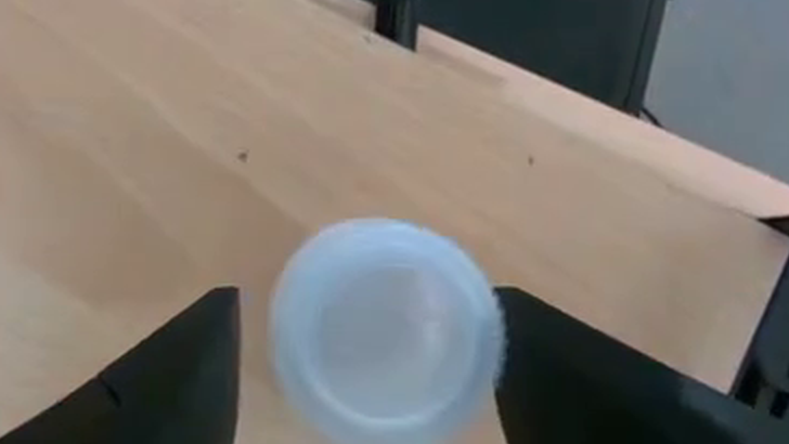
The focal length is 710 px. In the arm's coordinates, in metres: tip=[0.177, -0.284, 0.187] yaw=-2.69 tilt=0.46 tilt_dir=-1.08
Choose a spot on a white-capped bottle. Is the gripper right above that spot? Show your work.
White-capped bottle: at (384, 334)
Spot straight below the gripper: (383, 330)
Error right in the image ≈ -0.001 m
Error up in the image ≈ 0.000 m
Image right, in the arm's axes = (cos(yaw), sin(yaw)) = (cos(-2.69), sin(-2.69)) = (-0.900, -0.436)
Image up, in the arm's axes = (-sin(yaw), cos(yaw)) = (0.436, -0.900)
Move = error right × image right + error up × image up = -0.001 × (-0.900, -0.436) + 0.000 × (0.436, -0.900) = (0.001, 0.000) m
Target = tip + move = (0.177, -0.284) + (0.001, 0.000) = (0.178, -0.284) m
Length of the move = √(0.001² + 0.000²) = 0.001 m
Lined up (within 0.02 m)? 0.001 < 0.02, so yes
